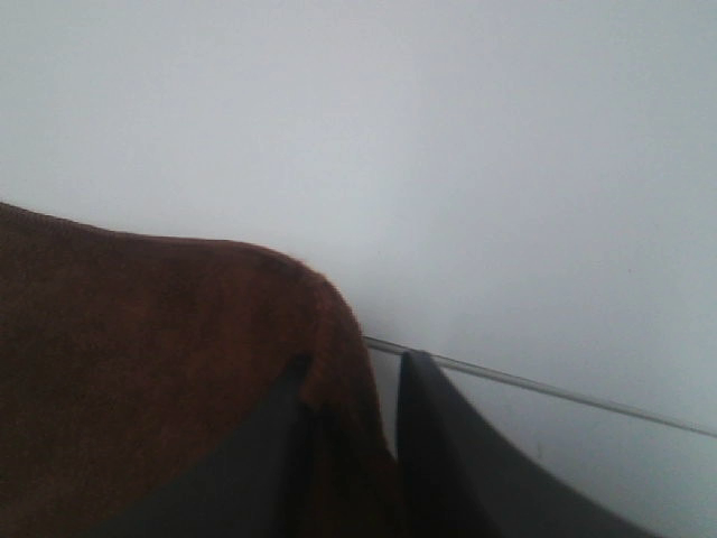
How far does the TCP still need to travel forward to reach the level of the cloth at (146, 370)? Answer in centimetres. 6.9 centimeters
Could you tell me how far to the left or right the cloth at (146, 370) is from the fingers? Answer in centimetres. left: 7.3 centimeters
